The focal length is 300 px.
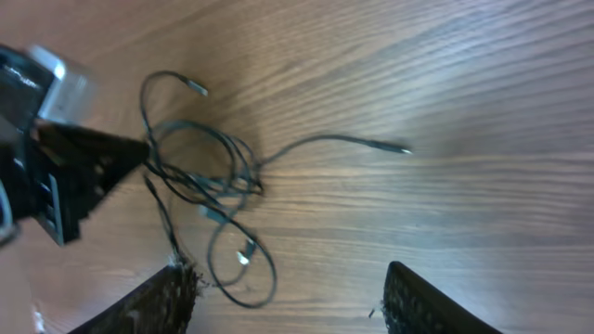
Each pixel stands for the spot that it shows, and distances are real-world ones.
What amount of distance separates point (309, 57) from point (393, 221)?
0.635 ft

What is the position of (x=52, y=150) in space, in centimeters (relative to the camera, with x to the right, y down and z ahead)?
(-17.0, -1.0, 21.0)

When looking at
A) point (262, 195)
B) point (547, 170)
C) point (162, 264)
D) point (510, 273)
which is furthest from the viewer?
point (162, 264)

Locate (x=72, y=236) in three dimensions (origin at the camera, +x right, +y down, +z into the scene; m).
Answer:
(-0.164, 0.052, 0.221)

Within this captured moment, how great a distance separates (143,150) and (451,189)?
0.970ft

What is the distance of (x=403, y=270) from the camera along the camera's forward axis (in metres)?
0.084

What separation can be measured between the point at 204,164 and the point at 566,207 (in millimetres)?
390

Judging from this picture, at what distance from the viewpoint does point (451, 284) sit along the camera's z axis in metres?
0.297

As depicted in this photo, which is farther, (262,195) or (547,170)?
(262,195)

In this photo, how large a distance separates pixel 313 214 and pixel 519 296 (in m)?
0.210

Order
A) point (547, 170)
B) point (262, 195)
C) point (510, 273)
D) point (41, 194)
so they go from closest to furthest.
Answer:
point (41, 194) → point (547, 170) → point (510, 273) → point (262, 195)

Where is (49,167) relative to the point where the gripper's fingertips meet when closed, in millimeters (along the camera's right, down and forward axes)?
(-164, -33, 105)

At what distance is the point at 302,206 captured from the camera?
359mm

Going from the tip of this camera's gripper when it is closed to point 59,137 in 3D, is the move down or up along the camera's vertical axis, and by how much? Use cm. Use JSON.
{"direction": "up", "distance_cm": 5.6}

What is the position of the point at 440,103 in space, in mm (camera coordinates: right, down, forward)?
(133, -56, 272)

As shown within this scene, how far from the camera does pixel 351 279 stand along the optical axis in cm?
34.7

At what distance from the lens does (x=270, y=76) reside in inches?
13.61

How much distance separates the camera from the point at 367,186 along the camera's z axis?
31.8 centimetres

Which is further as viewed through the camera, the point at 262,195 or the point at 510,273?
the point at 262,195

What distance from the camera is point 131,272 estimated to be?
1.815 feet

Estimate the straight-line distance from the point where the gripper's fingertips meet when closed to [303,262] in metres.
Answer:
0.290

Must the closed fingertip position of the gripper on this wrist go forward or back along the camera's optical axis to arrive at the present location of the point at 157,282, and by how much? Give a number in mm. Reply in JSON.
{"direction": "back", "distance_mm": 20}

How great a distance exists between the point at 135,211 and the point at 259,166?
0.277 meters

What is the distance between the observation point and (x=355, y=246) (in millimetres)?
337

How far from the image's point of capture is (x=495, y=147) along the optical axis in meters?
0.259

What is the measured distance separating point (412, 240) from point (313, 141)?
0.482 ft

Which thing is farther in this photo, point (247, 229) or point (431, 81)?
point (247, 229)
